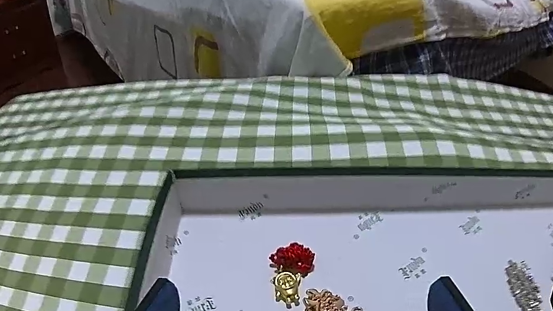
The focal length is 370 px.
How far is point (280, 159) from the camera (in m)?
0.278
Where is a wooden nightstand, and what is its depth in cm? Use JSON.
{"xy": [13, 33], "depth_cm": 129.0}
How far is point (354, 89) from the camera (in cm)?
38.4
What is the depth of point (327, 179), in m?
0.224
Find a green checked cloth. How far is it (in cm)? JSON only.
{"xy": [0, 255], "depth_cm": 19.7}
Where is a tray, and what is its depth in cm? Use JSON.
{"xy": [384, 234], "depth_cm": 22.8}
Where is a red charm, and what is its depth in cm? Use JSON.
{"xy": [292, 258], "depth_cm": 20.3}
